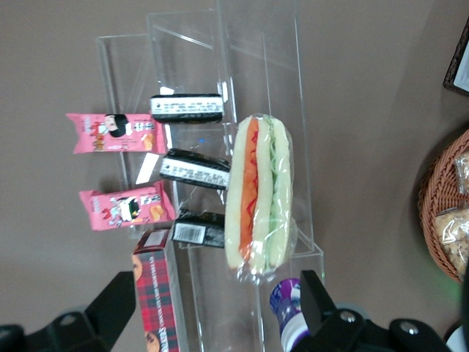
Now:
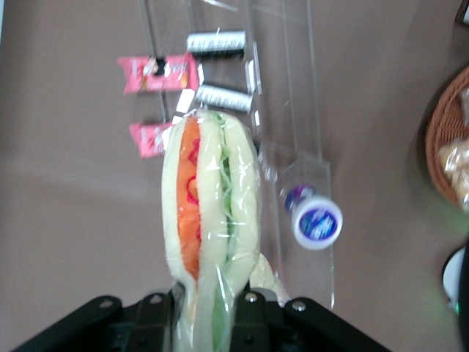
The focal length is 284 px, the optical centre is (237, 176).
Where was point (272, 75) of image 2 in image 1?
hidden
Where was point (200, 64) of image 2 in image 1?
[168, 126]
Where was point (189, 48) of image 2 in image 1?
[154, 110]
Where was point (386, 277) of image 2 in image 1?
out of view
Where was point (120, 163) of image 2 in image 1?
[67, 233]
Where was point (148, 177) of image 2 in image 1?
[102, 250]
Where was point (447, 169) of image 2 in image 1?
[444, 242]
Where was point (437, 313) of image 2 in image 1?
out of view
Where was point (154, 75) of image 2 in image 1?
[112, 133]
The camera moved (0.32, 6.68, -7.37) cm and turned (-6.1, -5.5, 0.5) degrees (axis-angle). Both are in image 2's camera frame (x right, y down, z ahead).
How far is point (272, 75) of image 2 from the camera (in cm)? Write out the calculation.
Same point in image 1: hidden, so can't triangulate
Estimated depth ≈ 50.0 cm
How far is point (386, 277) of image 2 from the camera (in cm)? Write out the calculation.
Same point in image 1: out of view, so can't triangulate
Estimated depth ≈ 59.6 cm
